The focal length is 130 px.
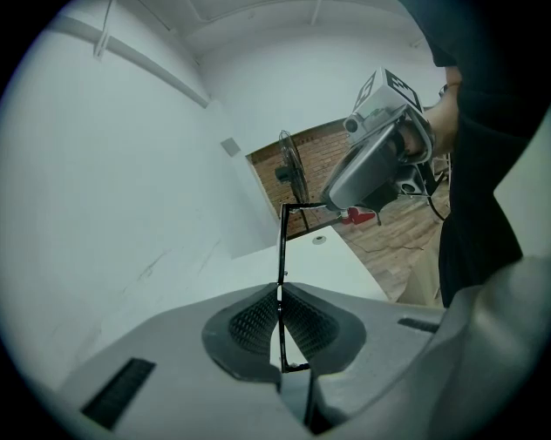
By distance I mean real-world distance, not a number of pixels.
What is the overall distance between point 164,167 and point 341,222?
2175mm

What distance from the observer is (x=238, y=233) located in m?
0.964

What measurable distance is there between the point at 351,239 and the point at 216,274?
1662 mm

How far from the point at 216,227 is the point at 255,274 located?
36.8 cm

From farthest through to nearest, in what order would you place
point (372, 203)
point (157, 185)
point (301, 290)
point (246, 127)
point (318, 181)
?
1. point (318, 181)
2. point (246, 127)
3. point (157, 185)
4. point (372, 203)
5. point (301, 290)

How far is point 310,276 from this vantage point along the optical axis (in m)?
0.428

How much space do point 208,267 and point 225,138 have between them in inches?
54.20

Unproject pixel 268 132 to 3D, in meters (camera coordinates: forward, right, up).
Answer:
(1.325, -0.085, 0.988)

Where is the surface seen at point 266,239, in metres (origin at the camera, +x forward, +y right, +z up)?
(1.593, -0.112, -0.235)

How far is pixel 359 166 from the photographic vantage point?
0.314ft

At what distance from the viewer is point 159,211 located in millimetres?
403

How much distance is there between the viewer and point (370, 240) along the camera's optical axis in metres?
1.441

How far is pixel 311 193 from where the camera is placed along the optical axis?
1.792 m

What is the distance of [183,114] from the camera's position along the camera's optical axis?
0.695 meters

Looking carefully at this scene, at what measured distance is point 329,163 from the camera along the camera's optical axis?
1630mm

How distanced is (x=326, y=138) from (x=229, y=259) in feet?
5.874

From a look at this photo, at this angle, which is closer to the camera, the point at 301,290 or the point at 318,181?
the point at 301,290

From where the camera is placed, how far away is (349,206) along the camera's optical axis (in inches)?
4.42

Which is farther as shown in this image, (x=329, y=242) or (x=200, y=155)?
(x=200, y=155)

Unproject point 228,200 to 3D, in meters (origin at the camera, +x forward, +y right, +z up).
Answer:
(1.025, -0.378, 0.155)

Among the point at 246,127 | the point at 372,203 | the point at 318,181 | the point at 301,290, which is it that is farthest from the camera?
the point at 318,181

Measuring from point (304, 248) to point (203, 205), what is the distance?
59.0 centimetres

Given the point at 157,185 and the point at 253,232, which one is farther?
the point at 253,232
